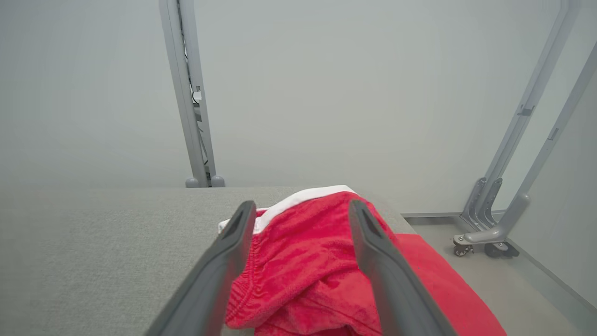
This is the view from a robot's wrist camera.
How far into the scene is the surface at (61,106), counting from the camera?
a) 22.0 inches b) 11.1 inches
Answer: a) 22.0 inches
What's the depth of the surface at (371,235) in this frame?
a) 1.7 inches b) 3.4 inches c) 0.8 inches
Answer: b) 3.4 inches
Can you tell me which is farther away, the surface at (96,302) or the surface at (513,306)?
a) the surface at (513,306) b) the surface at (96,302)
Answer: a) the surface at (513,306)
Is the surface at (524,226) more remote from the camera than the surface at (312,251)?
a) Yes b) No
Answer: a) Yes
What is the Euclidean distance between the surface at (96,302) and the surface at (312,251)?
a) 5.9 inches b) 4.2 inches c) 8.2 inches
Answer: c) 8.2 inches
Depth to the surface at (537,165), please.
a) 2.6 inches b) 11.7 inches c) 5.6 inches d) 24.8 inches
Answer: d) 24.8 inches
